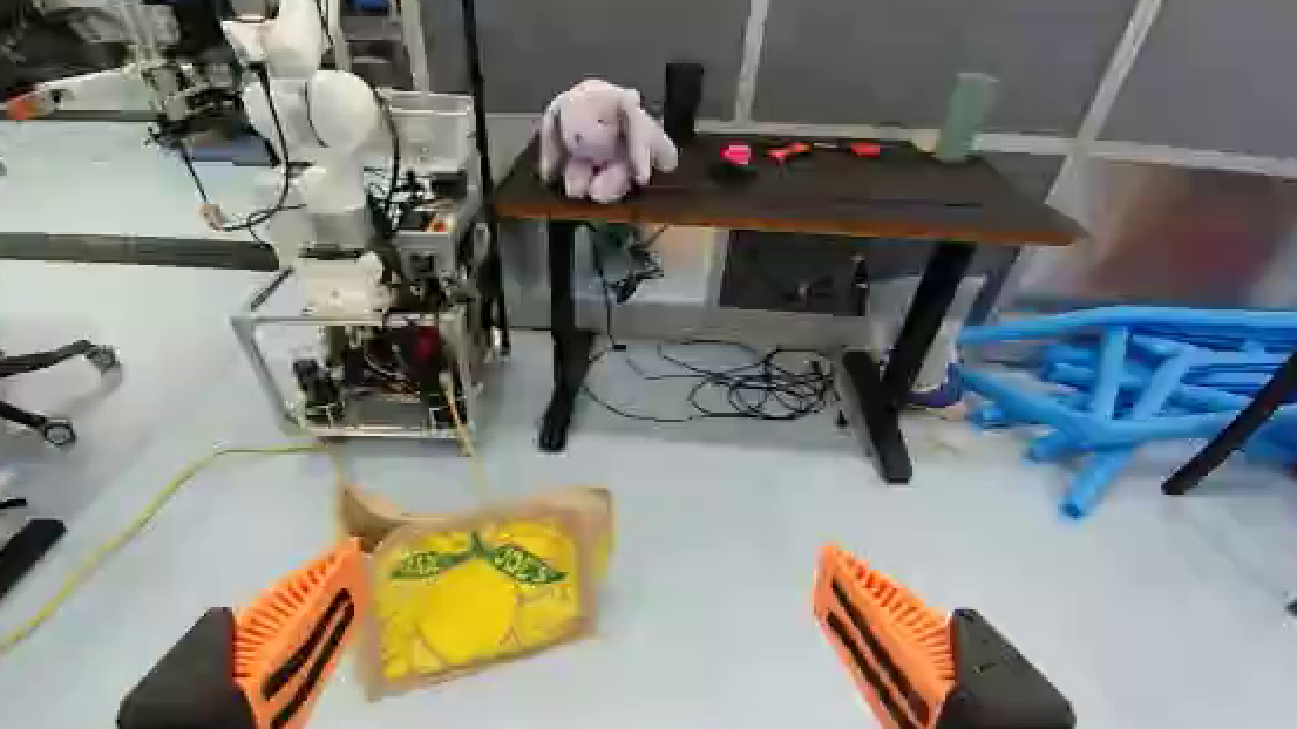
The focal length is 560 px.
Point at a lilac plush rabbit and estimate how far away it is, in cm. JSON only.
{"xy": [599, 144], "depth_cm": 100.2}
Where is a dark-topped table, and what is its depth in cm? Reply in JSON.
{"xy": [852, 202], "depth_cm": 107.9}
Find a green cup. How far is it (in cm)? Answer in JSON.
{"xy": [967, 118], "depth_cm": 122.0}
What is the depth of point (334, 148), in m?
1.036
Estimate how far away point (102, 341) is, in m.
1.870
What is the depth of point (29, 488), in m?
1.361
